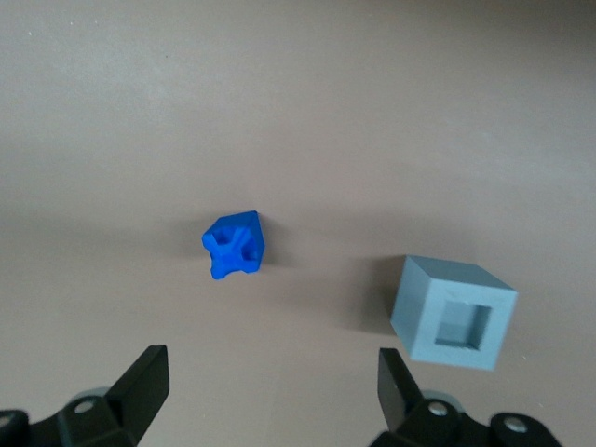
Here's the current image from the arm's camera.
> Say the depth of pixel (35,384). Reply in plain English.
44.5 cm from the camera.
> Q: distance between pixel (69,128) and pixel (564,166)? Reply in plain English.
55.4 cm
> how far is it pixel (191,298) to pixel (554,97)
Reply in plain English.
My estimate is 47.2 cm.
> From the viewpoint of this shot, is pixel (69,128) under 15 cm away? Return a boolean.
False
> How far is pixel (351,244) from where the picture was taken? Reply in plain English.
Depth: 42.0 cm.
> Pixel (191,298) — depth? Reply in plain English.
It's 42.8 cm away.
